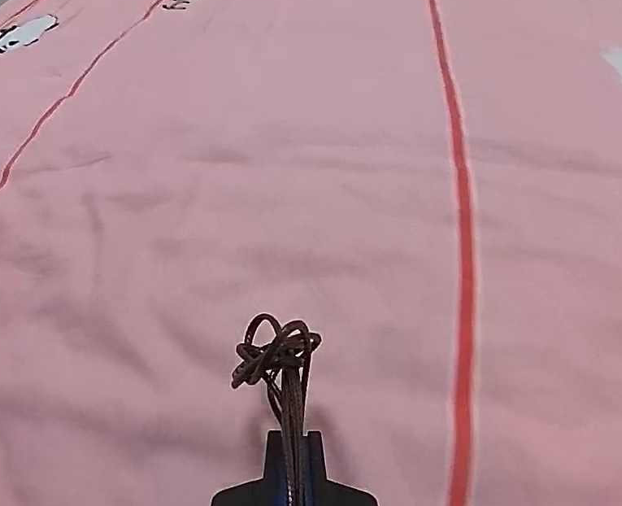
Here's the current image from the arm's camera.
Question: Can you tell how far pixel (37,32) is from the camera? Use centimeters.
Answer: Somewhere near 43.7 cm.

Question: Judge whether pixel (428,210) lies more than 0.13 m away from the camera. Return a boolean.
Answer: true

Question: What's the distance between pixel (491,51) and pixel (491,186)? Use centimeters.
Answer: Close to 13.7 cm.

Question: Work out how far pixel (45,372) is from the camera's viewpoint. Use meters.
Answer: Its depth is about 0.164 m.

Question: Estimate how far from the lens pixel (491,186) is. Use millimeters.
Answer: The depth is 201 mm.

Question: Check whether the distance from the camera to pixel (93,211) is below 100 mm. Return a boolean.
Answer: false

